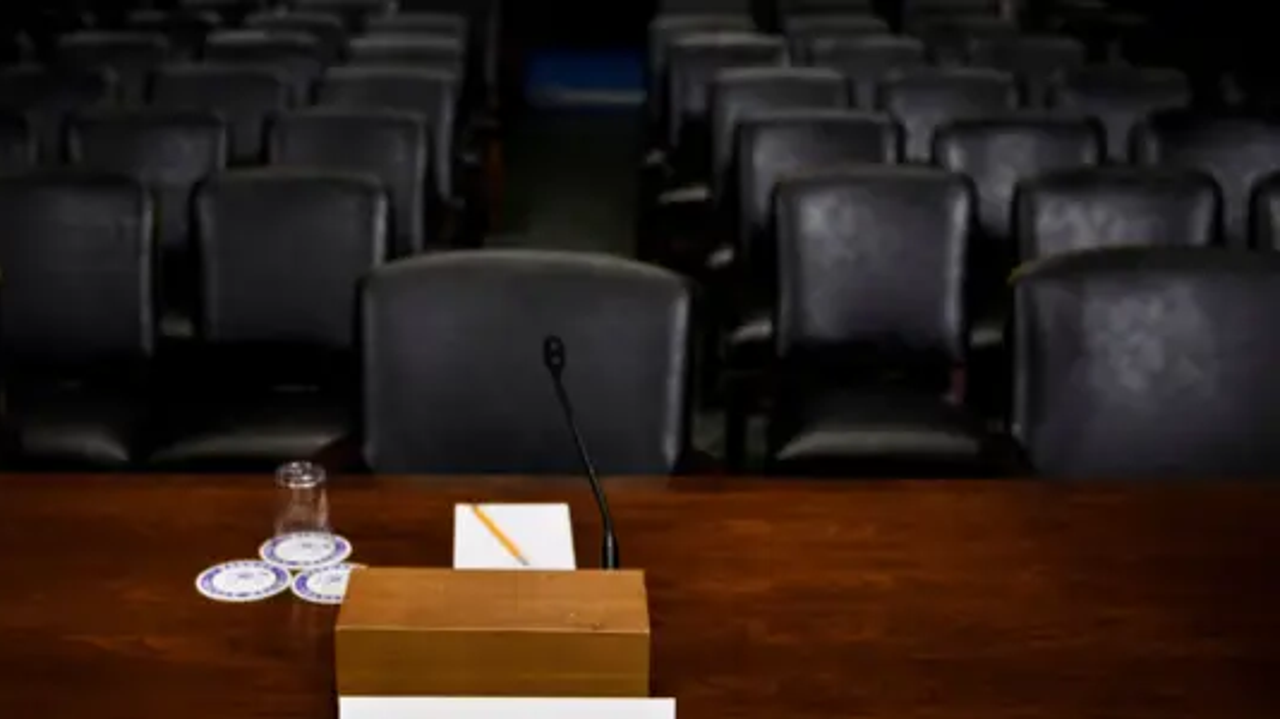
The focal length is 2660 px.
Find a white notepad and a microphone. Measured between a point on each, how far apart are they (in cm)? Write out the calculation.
White notepad: pixel (523, 535), depth ≈ 316.2 cm
Microphone: pixel (576, 437), depth ≈ 290.2 cm
Difference in the image plane ≈ 12.3 cm
Depth difference = 316.2 - 290.2 = 26.0 cm
Straight-line distance = sqrt(difference in the image plane^2 + depth difference^2) = sqrt(12.3^2 + 26.0^2) = 28.8 cm
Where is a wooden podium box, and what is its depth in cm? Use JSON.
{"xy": [497, 662], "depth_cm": 253.6}
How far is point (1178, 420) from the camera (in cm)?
393.8
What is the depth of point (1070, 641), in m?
2.921
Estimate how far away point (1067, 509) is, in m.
3.318
